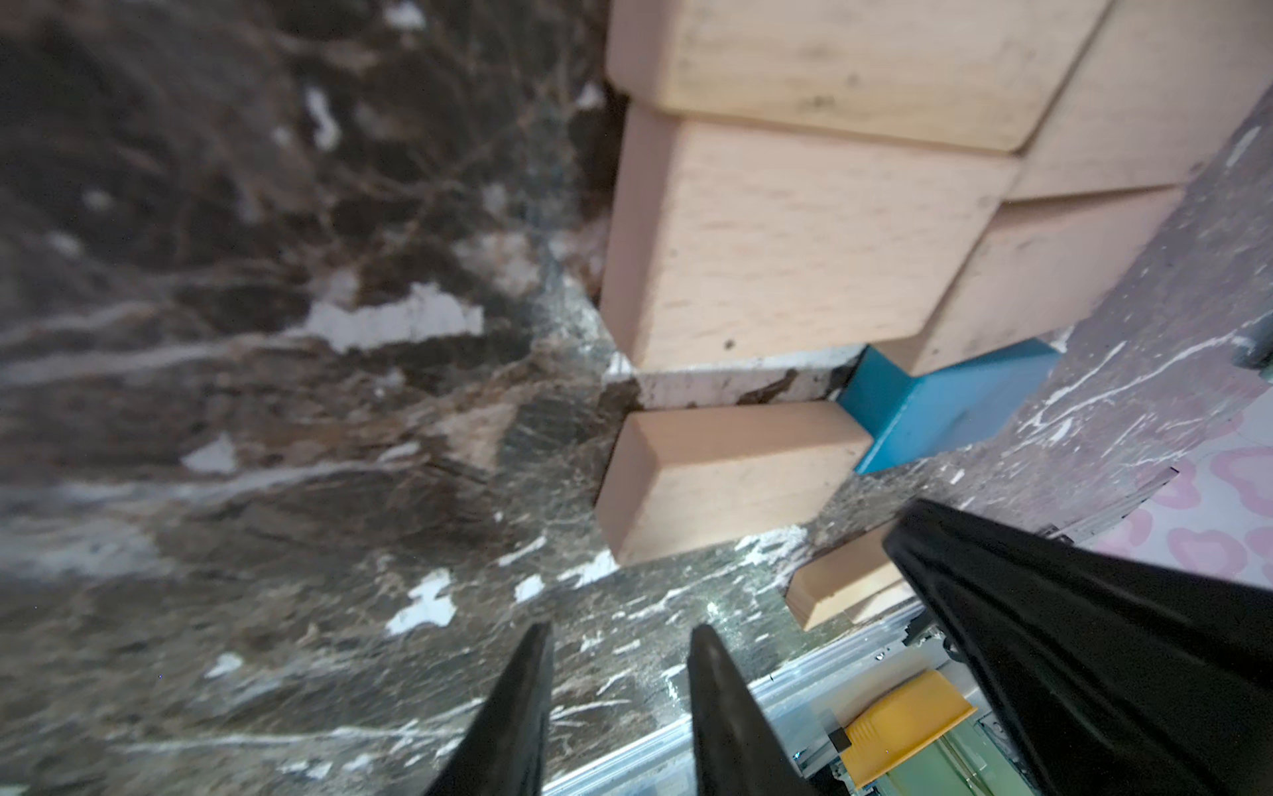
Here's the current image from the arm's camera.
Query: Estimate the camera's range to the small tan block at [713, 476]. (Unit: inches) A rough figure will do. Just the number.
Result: 3
